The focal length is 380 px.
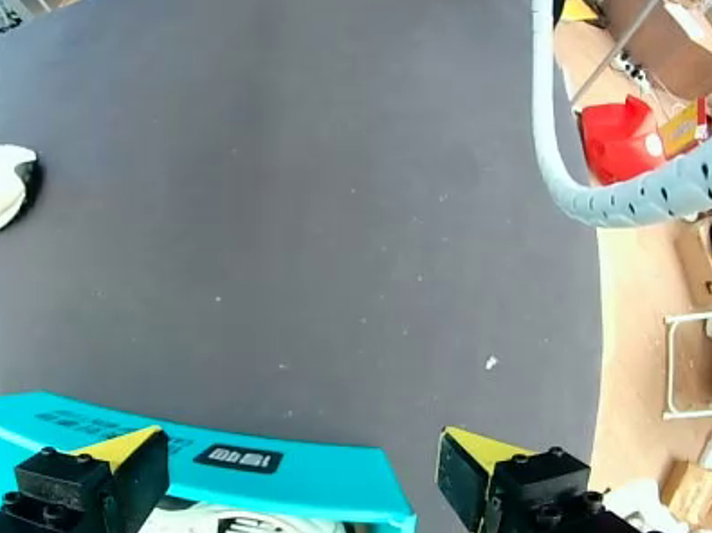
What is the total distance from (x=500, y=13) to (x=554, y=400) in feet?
1.641

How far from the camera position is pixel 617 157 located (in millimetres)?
1129

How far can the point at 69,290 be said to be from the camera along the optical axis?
0.318 meters

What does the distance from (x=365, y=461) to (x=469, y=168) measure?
0.289m

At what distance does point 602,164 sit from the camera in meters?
1.185

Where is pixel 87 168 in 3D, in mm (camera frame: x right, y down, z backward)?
(-303, -120, -349)

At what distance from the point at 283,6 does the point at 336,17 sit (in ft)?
0.239

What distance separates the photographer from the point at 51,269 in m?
0.321

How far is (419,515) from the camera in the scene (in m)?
0.294

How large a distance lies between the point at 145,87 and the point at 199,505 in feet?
1.463

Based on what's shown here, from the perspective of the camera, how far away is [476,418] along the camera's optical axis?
31.6 cm

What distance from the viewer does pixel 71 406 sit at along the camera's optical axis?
267 millimetres

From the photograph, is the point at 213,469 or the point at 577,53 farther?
the point at 577,53

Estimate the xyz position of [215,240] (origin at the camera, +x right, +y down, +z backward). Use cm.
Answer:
(-13.0, -2.5, -33.8)

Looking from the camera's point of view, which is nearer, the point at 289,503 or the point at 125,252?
the point at 289,503

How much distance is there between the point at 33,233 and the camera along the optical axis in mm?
329

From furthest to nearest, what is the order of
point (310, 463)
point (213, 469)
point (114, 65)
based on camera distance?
point (114, 65), point (310, 463), point (213, 469)

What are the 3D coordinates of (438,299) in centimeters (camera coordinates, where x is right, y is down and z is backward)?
(7.5, 2.9, -33.7)

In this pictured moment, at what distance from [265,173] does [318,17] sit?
23.7cm

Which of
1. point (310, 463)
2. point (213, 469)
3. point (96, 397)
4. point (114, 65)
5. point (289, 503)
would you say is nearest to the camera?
point (289, 503)

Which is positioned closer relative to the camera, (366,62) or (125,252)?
(125,252)

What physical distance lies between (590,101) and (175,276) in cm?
168.9

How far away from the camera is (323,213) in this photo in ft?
1.143
